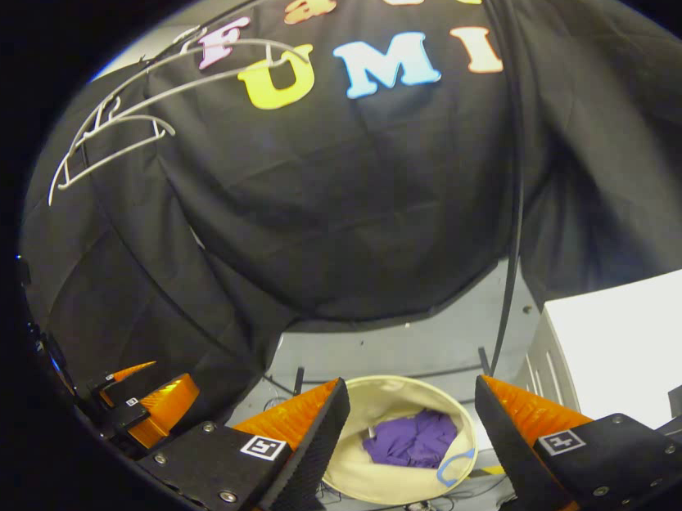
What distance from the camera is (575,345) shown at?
300 mm

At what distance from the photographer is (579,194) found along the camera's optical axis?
640mm

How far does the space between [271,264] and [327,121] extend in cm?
74.4

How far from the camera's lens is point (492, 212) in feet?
3.386

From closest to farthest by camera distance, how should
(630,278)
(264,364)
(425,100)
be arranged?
(630,278) → (425,100) → (264,364)

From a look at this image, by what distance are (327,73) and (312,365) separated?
1.567m

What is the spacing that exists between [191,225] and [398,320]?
1215 mm

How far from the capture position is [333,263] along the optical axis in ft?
3.967

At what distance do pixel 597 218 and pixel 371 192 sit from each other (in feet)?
2.875

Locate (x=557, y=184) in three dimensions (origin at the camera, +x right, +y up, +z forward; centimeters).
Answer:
(88.5, 36.8, 78.9)

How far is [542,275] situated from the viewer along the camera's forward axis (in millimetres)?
996

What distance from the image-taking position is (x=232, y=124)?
2.975 ft

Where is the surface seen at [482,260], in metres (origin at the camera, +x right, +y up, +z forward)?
(0.718, -0.025, 1.195)

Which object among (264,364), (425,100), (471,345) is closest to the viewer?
(425,100)

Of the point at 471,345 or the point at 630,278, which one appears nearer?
the point at 630,278

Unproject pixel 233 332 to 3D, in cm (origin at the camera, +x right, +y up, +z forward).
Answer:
(-59.6, -44.3, 126.5)

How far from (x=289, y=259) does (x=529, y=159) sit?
1177mm

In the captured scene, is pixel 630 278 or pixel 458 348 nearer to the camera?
pixel 630 278

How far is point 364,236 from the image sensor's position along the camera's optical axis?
1125 mm

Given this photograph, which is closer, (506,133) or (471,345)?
(506,133)

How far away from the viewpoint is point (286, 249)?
1.172 meters

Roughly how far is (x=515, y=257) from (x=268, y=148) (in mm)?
965

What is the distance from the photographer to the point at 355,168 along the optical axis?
0.958 meters
